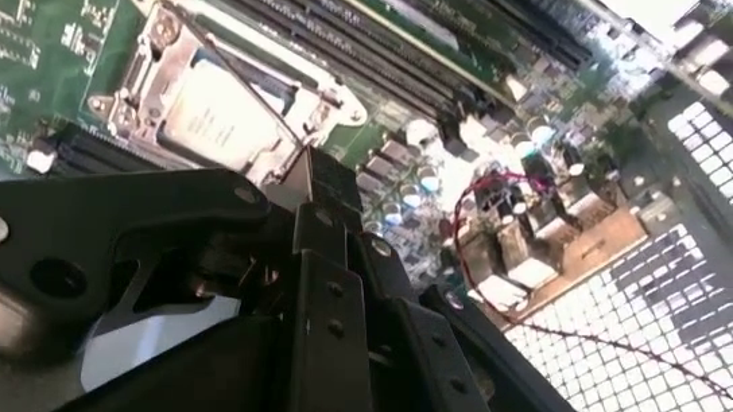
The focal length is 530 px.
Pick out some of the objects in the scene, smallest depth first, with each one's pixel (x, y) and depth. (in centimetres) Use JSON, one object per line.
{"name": "perforated metal panel", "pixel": [708, 143], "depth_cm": 18.2}
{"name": "cylindrical capacitor", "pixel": [571, 159], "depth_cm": 22.0}
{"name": "cylindrical capacitor", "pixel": [429, 178], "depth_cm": 23.1}
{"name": "cylindrical capacitor", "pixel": [519, 206], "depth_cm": 23.3}
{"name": "black RAM slot", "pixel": [78, 152], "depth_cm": 23.8}
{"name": "cylindrical capacitor", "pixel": [410, 194], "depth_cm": 23.8}
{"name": "cylindrical capacitor", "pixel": [504, 210], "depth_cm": 23.9}
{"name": "cylindrical capacitor", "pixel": [392, 216], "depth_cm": 24.8}

